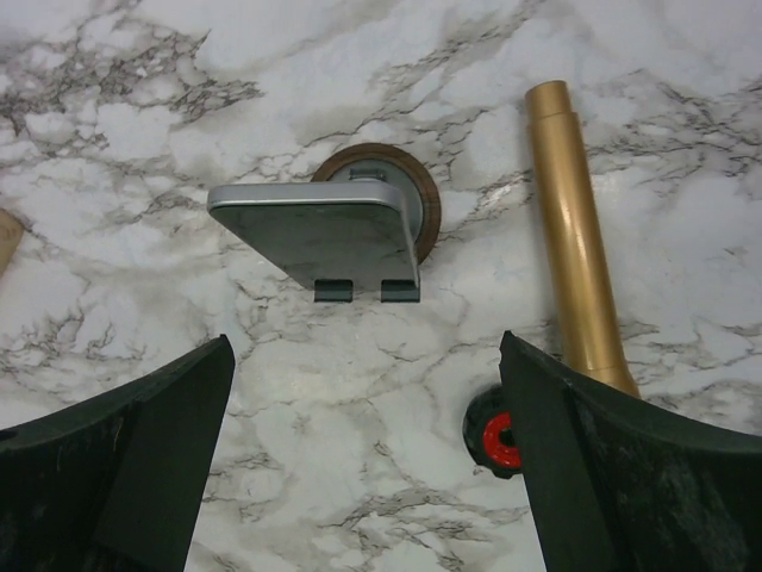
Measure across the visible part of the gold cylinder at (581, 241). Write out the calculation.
True span ≈ 3.1 cm
Opposite edges: (548, 249), (601, 237)
Apparent span = √((601 - 548)² + (249 - 237)²) = 54 px
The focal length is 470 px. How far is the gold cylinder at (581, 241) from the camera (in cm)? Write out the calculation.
Depth = focal length · true span / apparent span = 470 · 3.1 / 54 = 27.0 cm
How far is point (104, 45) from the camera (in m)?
0.331
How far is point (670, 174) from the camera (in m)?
0.293
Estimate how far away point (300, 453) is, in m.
0.345
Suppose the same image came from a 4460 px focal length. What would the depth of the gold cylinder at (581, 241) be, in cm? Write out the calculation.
Depth = focal length · true span / apparent span = 4460 · 3.1 / 54 = 256.0 cm
